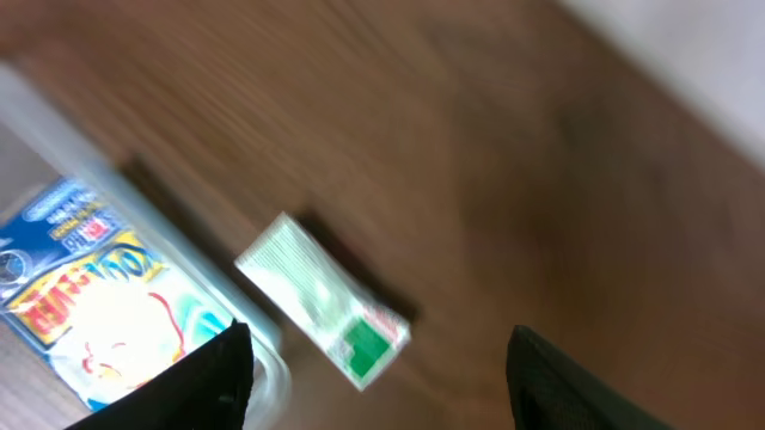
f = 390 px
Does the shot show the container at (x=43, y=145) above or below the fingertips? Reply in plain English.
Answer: In the shot, the container at (x=43, y=145) is above the fingertips.
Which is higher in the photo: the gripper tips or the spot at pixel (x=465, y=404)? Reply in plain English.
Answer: In the photo, the gripper tips appear higher than the spot at pixel (x=465, y=404).
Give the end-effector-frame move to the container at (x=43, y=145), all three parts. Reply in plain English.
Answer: 24.2 cm to the left, 0.1 cm up and 19.7 cm forward, gripper frame.
